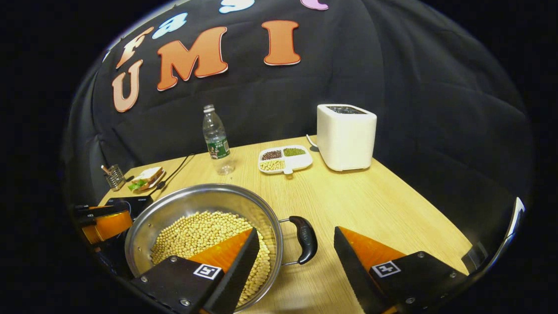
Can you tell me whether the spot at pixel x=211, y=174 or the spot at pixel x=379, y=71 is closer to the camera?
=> the spot at pixel x=211, y=174
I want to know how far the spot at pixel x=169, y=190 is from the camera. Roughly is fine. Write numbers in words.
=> forty centimetres
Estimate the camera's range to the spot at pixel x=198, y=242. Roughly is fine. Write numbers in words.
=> twenty-one centimetres
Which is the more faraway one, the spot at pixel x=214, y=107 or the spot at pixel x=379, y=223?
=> the spot at pixel x=214, y=107
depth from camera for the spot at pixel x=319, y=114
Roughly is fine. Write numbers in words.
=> forty-six centimetres
